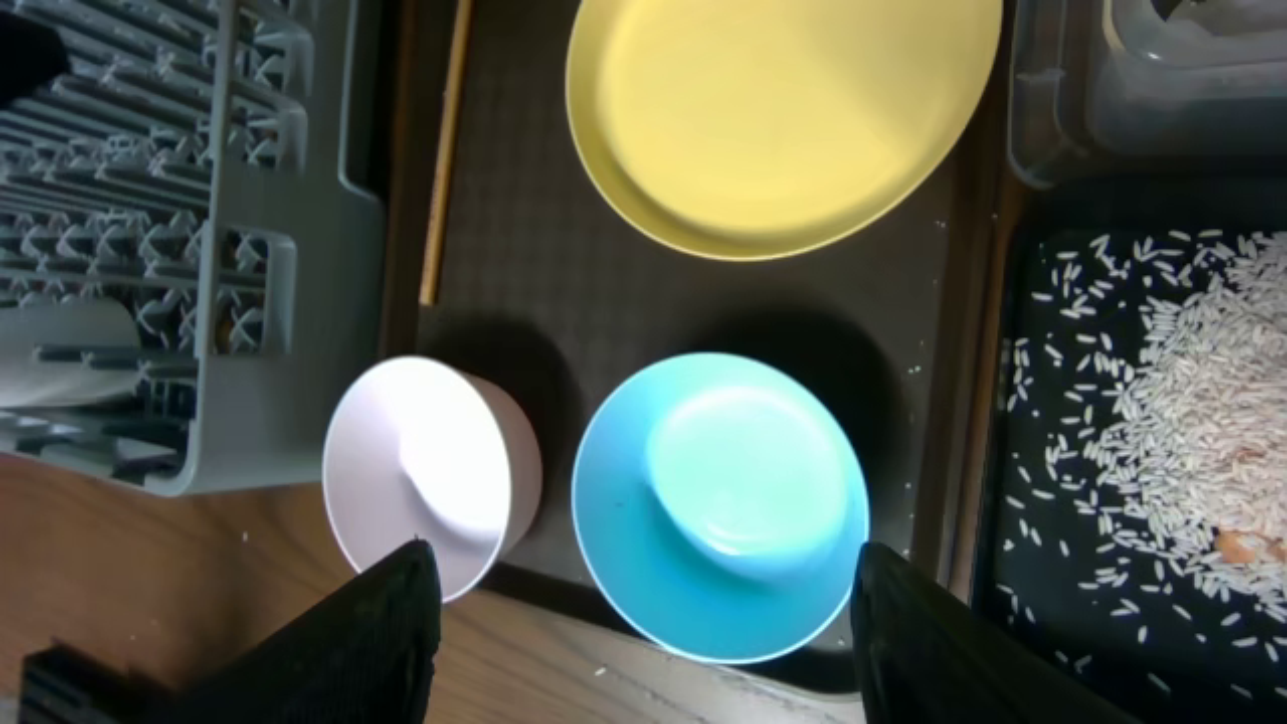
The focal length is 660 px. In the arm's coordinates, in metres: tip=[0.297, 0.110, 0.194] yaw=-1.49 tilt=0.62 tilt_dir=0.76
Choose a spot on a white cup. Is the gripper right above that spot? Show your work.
White cup: pixel (431, 461)
Going straight down, the gripper lands at: (829, 464)
Gap right in the picture: about -0.217 m
Gap up in the picture: about -0.011 m
Picture right, in the arm's axes = (cos(yaw), sin(yaw)) = (cos(-1.49), sin(-1.49)) = (0.081, -0.997)
Picture up, in the arm's axes = (-sin(yaw), cos(yaw)) = (0.997, 0.081)
Move = gap right * picture right + gap up * picture up = -0.217 * (0.081, -0.997) + (-0.011) * (0.997, 0.081) = (-0.029, 0.215) m
New position = tip + move = (0.297, 0.110) + (-0.029, 0.215) = (0.268, 0.325) m
Length of the move = sqrt((-0.029)^2 + 0.215^2) = 0.217 m
Lined up (within 0.02 m)? 0.217 >= 0.02, so no
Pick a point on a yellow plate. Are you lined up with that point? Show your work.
Yellow plate: pixel (771, 111)
Going straight down, the gripper lands at: (829, 464)
Gap right in the picture: about -0.025 m
Gap up in the picture: about 0.153 m
Picture right, in the arm's axes = (cos(yaw), sin(yaw)) = (cos(-1.49), sin(-1.49)) = (0.081, -0.997)
Picture up, in the arm's axes = (-sin(yaw), cos(yaw)) = (0.997, 0.081)
Move = gap right * picture right + gap up * picture up = -0.025 * (0.081, -0.997) + 0.153 * (0.997, 0.081) = (0.151, 0.037) m
New position = tip + move = (0.297, 0.110) + (0.151, 0.037) = (0.448, 0.147) m
Length of the move = sqrt(0.151^2 + 0.037^2) = 0.155 m
Lined up (within 0.02 m)? 0.155 >= 0.02, so no
